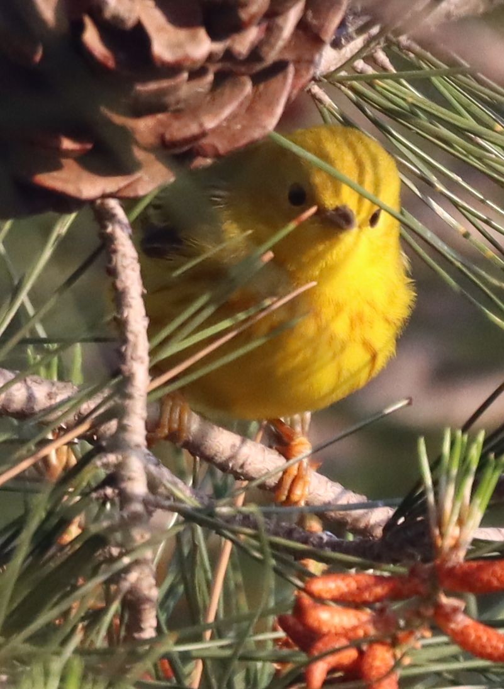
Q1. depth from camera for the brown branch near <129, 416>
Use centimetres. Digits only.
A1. 25

